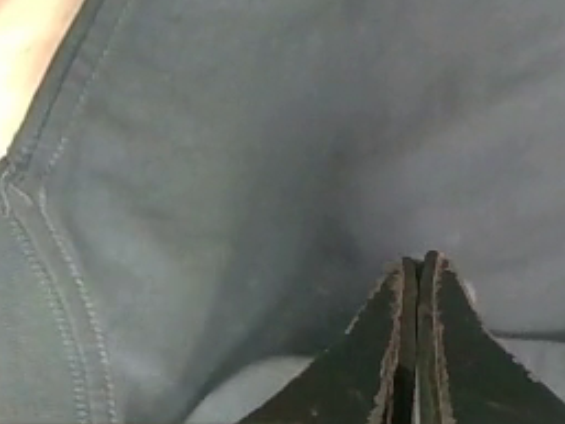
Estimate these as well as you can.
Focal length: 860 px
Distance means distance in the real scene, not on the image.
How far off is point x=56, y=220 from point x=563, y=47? 15.0 cm
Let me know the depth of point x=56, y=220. 23.8 cm
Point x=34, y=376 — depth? 24.3 cm
